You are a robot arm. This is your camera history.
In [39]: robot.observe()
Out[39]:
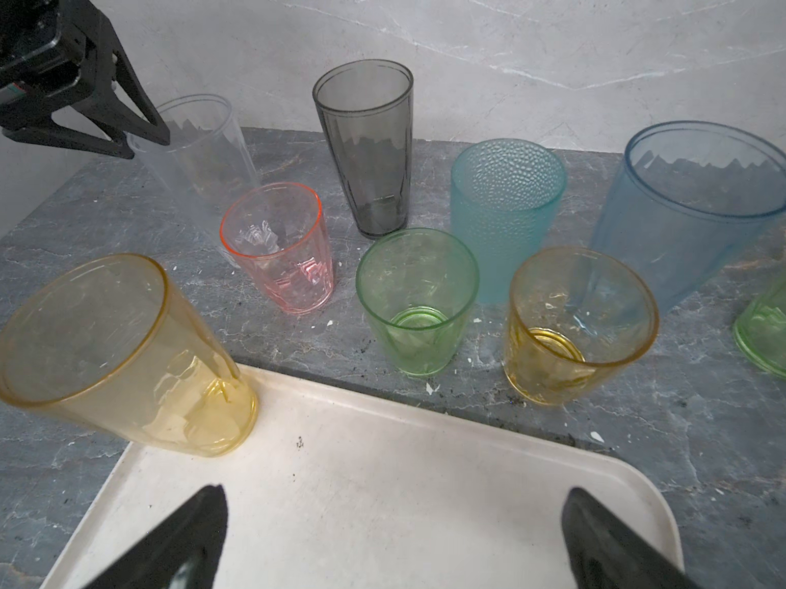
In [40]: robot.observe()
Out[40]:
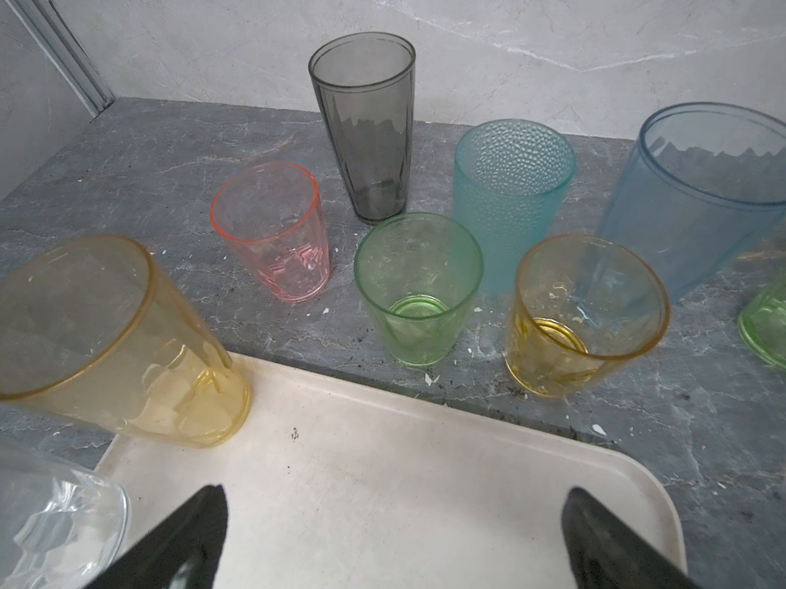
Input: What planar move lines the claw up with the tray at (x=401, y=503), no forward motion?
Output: right 0.2 cm, down 12.4 cm
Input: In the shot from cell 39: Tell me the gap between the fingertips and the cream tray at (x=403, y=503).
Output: around 16.1 cm
